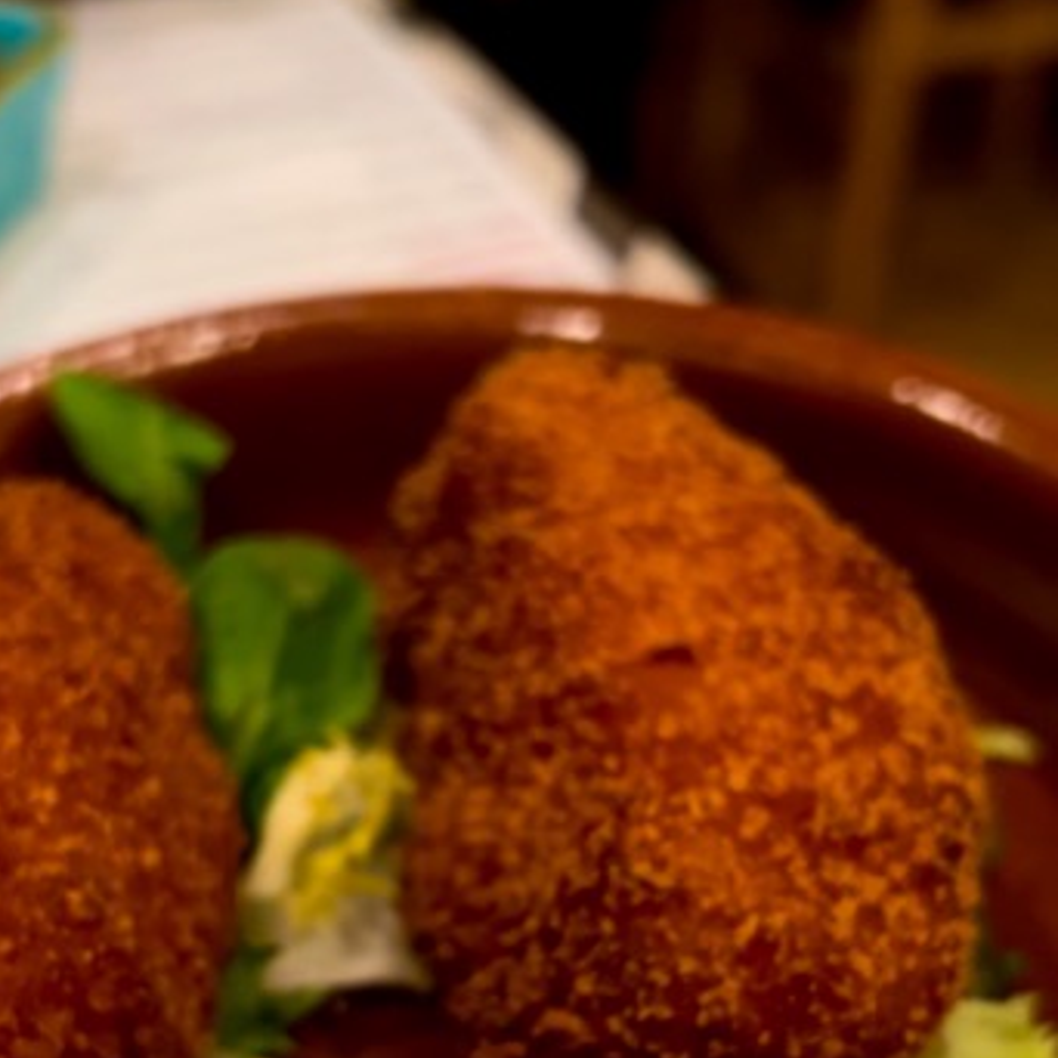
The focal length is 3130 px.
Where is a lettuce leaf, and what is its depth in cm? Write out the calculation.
Pixel: (140, 456)
Opposite edges: (66, 372), (199, 542)
Apparent size = sqrt((199 - 66)^2 + (542 - 372)^2) = 216 px
Physical size ≈ 2.3 cm
Distance = focal length * physical size / apparent size = 3130 * 2.3 / 216 = 33.3 cm
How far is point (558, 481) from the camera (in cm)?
30.7
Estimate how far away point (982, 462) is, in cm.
32.7
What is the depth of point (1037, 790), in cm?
32.6
